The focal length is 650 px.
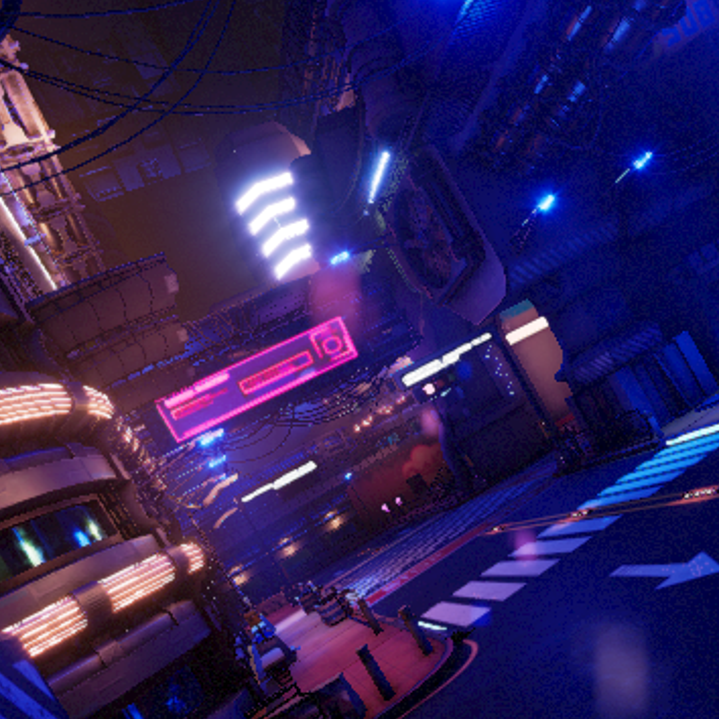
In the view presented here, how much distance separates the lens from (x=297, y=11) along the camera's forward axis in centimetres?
7062

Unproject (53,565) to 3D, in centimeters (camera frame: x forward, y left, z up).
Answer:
(1532, 671, -474)

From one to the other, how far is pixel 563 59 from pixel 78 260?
107ft

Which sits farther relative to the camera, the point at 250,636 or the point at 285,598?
the point at 285,598

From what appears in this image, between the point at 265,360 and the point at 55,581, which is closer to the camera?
the point at 55,581

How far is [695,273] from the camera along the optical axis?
25.6 m

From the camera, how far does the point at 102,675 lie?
46.3 feet

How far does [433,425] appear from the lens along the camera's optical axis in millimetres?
66977

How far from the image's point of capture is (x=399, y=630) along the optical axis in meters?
15.8

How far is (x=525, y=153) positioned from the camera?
78.7ft

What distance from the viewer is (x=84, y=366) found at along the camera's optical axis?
25.8m

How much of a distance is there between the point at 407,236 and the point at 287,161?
4917 cm

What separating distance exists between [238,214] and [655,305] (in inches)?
2174

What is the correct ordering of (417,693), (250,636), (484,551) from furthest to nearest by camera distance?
(250,636) → (484,551) → (417,693)

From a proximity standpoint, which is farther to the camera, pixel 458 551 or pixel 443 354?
pixel 443 354

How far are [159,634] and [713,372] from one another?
75.1ft

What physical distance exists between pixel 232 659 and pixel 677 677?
13756 mm

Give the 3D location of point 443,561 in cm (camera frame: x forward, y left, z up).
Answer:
(2337, -317, -762)

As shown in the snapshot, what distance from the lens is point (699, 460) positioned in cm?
1560

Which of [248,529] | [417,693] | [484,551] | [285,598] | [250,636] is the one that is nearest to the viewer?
[417,693]

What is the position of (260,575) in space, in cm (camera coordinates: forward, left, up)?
(6005, 893, -2026)

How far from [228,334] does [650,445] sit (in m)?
26.5

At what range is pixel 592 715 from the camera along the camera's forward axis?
21.9ft
